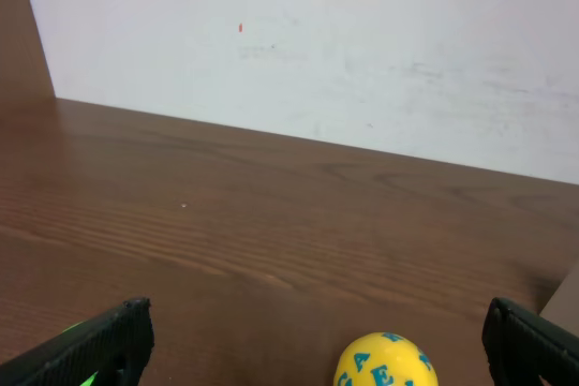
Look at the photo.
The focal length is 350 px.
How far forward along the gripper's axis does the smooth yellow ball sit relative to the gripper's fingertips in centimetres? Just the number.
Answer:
6.9
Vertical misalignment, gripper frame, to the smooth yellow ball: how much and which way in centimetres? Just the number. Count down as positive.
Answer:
10.5
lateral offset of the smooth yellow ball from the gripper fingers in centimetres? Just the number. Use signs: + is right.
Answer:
4.2
